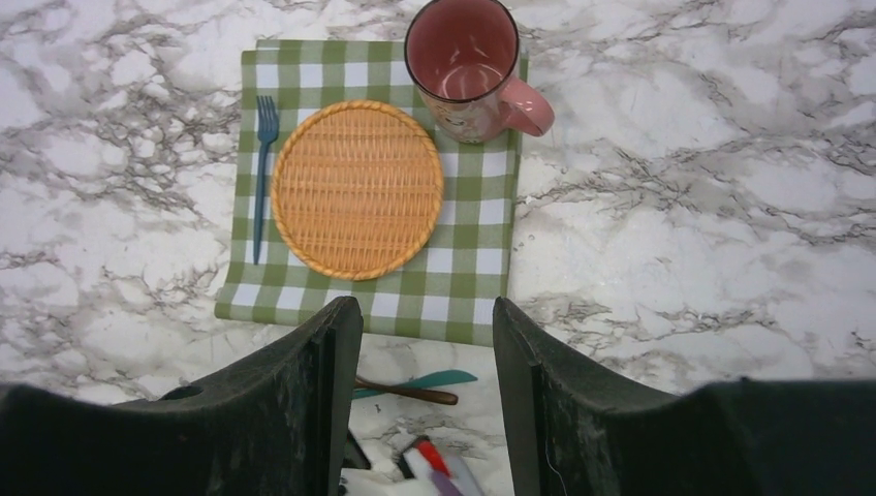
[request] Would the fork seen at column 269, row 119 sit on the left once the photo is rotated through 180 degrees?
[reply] No
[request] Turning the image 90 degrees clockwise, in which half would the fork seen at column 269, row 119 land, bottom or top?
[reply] Top
